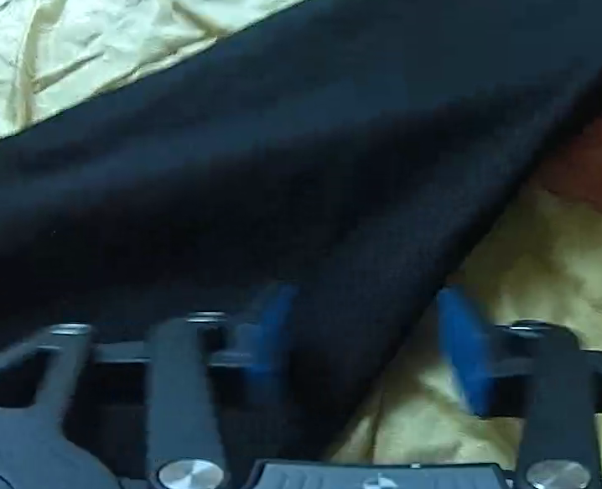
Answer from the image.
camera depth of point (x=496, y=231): 19.1cm
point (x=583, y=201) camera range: 19.5cm
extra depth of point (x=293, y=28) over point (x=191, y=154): 4.9cm
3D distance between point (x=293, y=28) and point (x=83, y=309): 14.6cm
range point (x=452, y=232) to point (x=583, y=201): 5.2cm
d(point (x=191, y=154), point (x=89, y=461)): 14.7cm
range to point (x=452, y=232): 18.2cm
